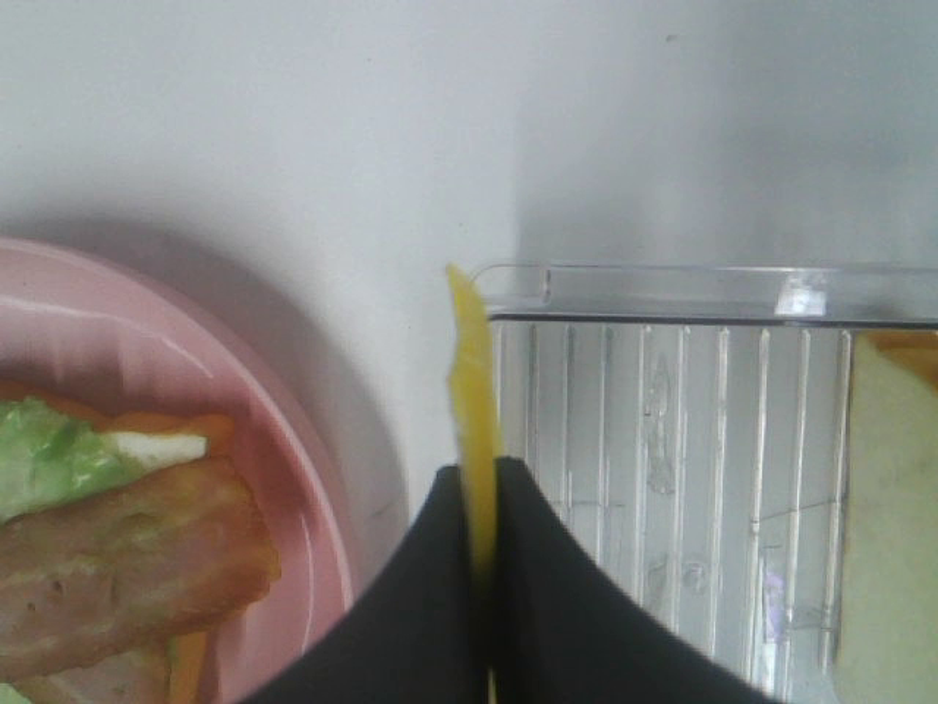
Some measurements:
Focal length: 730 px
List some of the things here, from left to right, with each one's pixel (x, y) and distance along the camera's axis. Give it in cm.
green lettuce: [49, 458]; 20.3 cm
pink bowl: [110, 338]; 22.1 cm
bacon slice: [178, 549]; 20.3 cm
clear plastic tray: [688, 427]; 21.5 cm

